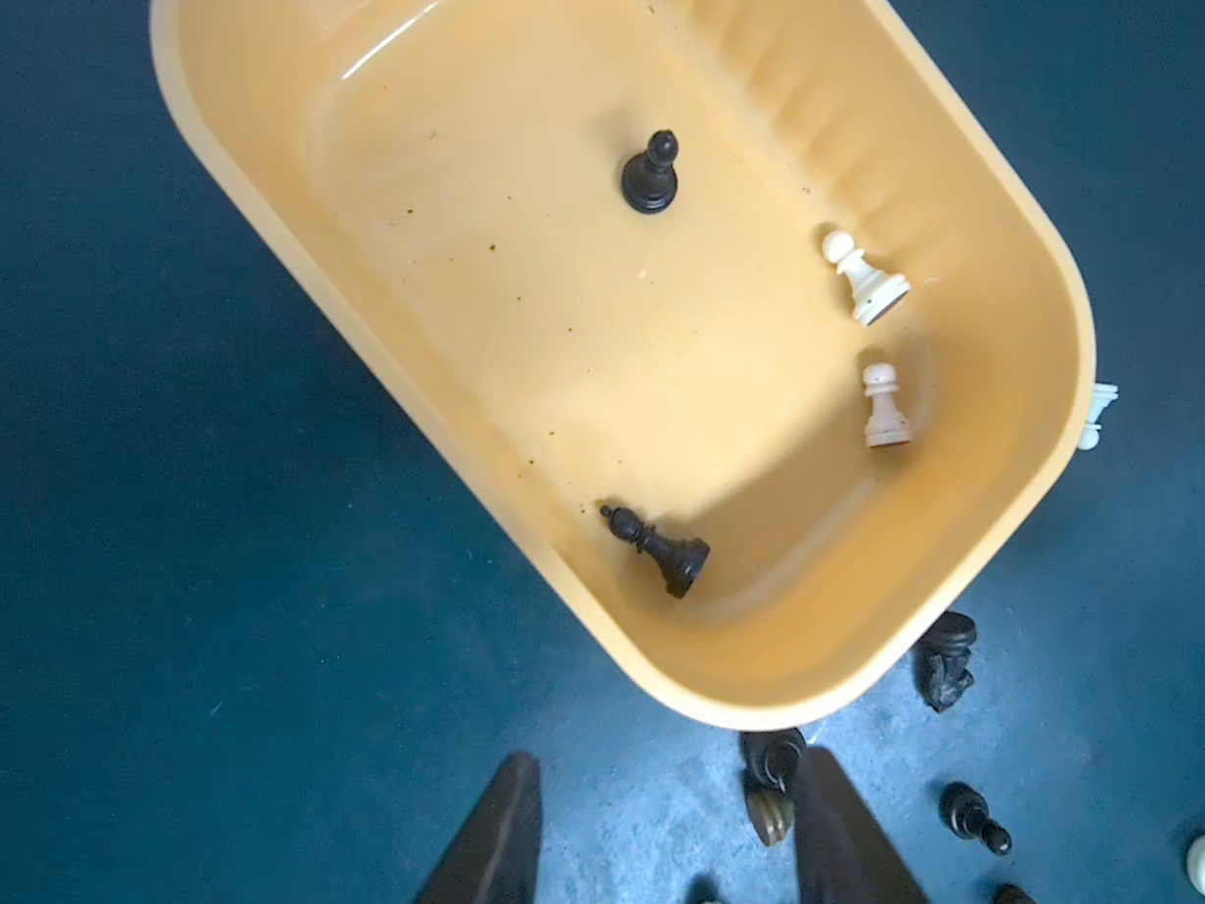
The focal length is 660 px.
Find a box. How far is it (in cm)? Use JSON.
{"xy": [508, 287], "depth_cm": 21.4}
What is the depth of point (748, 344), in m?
0.23
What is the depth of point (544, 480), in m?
0.21
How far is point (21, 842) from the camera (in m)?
0.19
